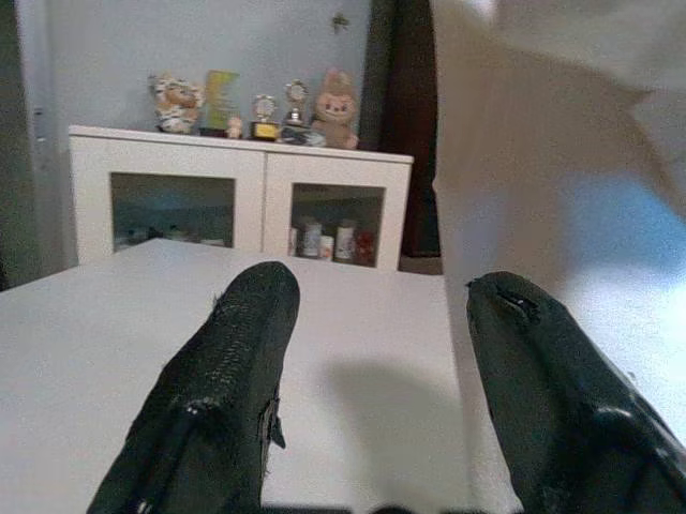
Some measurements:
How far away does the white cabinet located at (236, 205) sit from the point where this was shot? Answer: 995 millimeters
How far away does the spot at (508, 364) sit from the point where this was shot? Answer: 79 millimeters
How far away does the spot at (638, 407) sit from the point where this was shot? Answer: 61 millimeters
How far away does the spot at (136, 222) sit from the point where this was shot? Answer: 939 millimeters
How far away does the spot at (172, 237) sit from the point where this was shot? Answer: 972 millimeters
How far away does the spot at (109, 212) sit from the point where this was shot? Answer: 913 millimeters
